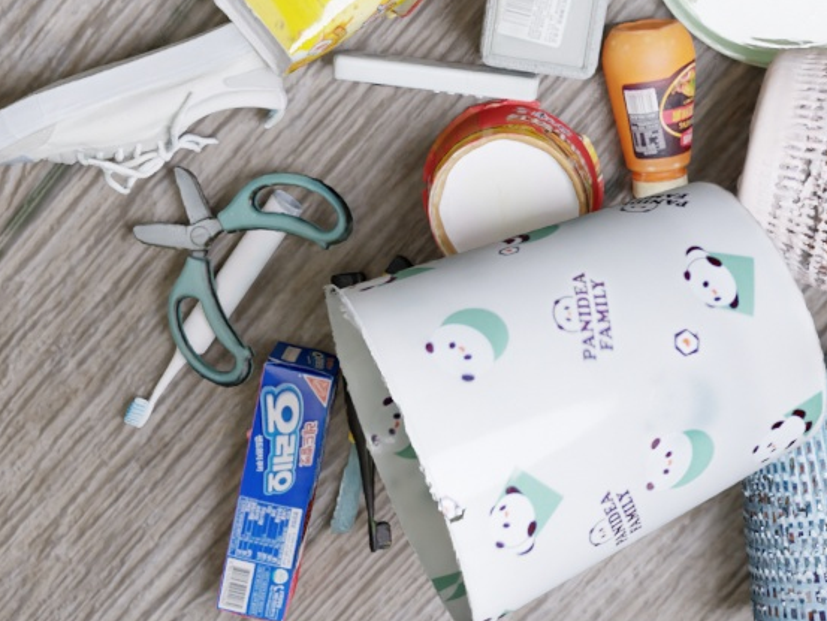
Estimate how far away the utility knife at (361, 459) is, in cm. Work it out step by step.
Edge pixels: (396, 255), (373, 551)
Physical size parallel to the image plane ≈ 22.9 cm
Size in the image = √((396 - 373)² + (551 - 255)²) = 297 px
Focal length ≈ 1370 px
Depth = focal length × physical size / size in the image = 1370 × 22.9 / 297 = 105.6 cm
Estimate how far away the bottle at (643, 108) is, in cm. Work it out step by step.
Edge pixels: (640, 20), (671, 189)
Physical size parallel to the image plane ≈ 12.6 cm
Size in the image = √((671 - 640)² + (189 - 20)²) = 172 px
Depth = focal length × physical size / size in the image = 1370 × 12.6 / 172 = 100.4 cm
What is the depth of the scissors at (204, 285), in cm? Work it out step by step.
Edge pixels: (323, 182), (189, 367)
Physical size parallel to the image plane ≈ 17.0 cm
Size in the image = √((323 - 189)² + (367 - 182)²) = 228 px
Depth = focal length × physical size / size in the image = 1370 × 17.0 / 228 = 102.1 cm
